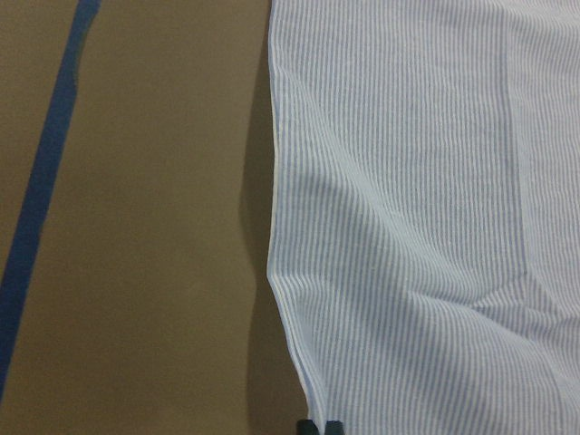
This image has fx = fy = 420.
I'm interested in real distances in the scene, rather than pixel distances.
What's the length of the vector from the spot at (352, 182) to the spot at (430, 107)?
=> Approximately 63 mm
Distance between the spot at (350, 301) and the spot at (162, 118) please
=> Approximately 118 mm
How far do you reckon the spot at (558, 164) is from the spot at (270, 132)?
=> Approximately 156 mm
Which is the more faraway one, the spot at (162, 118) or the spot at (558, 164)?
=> The spot at (558, 164)
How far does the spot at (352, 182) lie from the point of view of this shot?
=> Approximately 198 mm
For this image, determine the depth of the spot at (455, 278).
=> Approximately 196 mm
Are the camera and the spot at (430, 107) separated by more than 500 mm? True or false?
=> False
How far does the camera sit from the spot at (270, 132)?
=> Approximately 200 mm
